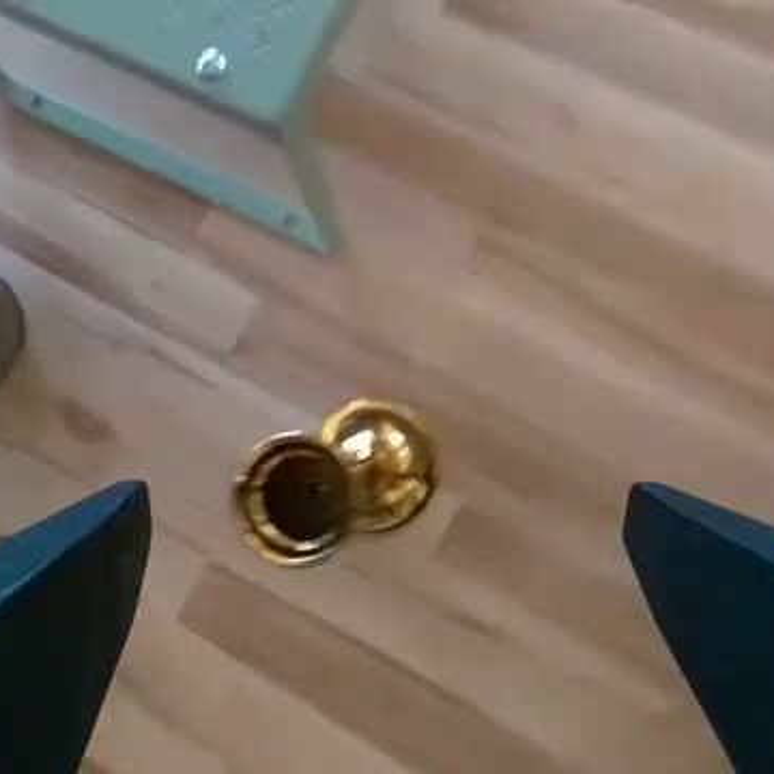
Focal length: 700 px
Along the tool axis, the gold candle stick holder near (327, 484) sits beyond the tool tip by 6 cm.
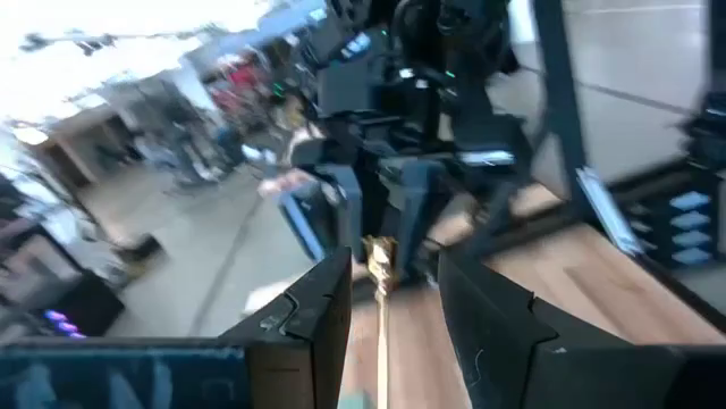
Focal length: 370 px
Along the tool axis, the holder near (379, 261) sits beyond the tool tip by 13 cm.
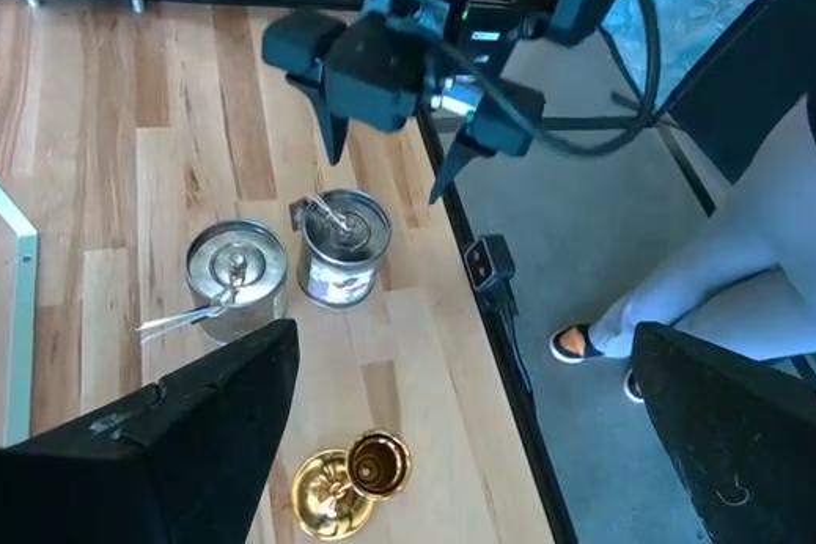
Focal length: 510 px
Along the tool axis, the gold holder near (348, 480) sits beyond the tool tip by 23 cm.
